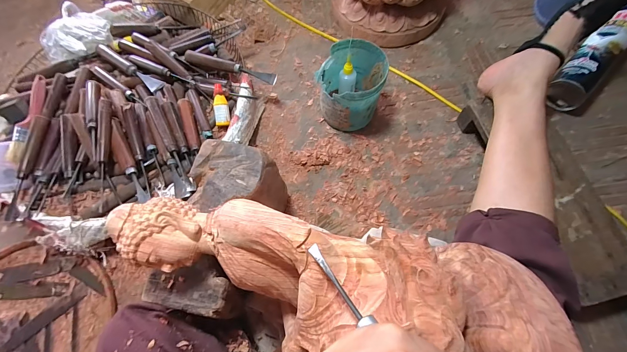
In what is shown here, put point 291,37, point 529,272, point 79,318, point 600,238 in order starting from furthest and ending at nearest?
1. point 291,37
2. point 79,318
3. point 600,238
4. point 529,272

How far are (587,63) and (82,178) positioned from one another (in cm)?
86.0

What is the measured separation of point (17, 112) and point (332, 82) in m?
0.561

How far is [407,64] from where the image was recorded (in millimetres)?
589

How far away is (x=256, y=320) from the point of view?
0.408 m

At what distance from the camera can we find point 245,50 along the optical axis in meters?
0.622

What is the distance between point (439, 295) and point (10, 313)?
26.15 inches

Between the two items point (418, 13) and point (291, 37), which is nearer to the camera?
point (418, 13)

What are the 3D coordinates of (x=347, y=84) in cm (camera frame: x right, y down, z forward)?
(6.3, -16.9, 52.5)

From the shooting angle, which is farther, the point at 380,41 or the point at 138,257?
the point at 380,41

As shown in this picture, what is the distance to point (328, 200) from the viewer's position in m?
0.500

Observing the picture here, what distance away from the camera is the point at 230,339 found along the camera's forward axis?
1.188ft

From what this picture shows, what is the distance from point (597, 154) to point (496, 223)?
297 mm

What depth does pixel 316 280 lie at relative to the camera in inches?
9.46

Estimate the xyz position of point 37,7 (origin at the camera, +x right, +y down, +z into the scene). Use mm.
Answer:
(-686, -420, 711)

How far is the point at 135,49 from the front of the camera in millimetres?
558

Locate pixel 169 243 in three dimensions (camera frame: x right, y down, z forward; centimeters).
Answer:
(-13.8, 6.5, 27.3)

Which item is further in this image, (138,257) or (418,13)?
(418,13)

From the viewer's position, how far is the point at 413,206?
489 millimetres

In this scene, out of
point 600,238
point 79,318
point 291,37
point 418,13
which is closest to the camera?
point 600,238

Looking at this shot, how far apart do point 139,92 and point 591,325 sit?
2.705 feet

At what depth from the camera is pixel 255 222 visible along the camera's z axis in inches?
9.88

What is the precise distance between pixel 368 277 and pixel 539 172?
29.0 centimetres
